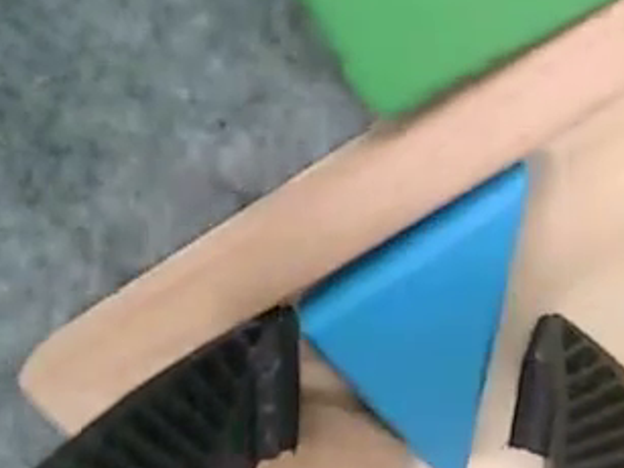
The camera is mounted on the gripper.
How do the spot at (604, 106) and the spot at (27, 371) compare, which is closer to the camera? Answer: the spot at (604, 106)
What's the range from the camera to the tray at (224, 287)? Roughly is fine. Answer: 120 millimetres
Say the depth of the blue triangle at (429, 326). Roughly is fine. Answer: 116 millimetres
